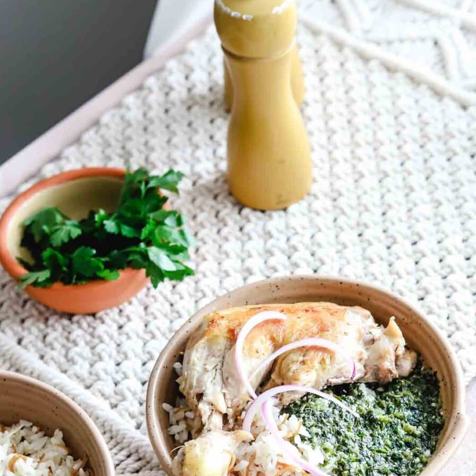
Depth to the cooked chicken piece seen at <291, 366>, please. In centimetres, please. About 75.2 cm
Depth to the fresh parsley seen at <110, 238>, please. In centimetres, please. About 86.6 cm
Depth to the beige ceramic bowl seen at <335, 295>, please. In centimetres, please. About 79.9 cm
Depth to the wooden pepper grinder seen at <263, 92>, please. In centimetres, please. About 86.2 cm
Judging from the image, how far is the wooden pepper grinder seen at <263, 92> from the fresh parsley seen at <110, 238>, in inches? About 5.0 in
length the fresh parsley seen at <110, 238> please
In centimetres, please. About 10.1 cm
